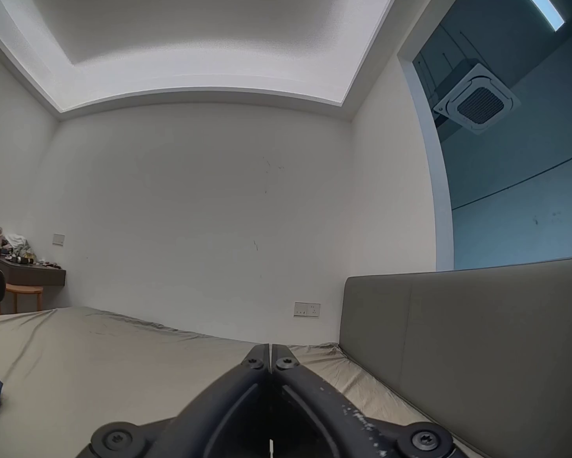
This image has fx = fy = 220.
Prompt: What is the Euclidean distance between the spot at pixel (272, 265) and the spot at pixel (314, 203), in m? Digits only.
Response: 0.54

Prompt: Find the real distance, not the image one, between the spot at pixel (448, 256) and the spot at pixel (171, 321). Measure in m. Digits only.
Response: 1.63

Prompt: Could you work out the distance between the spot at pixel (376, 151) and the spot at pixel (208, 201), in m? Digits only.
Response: 1.20

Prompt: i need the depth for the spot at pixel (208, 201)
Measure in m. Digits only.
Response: 1.51

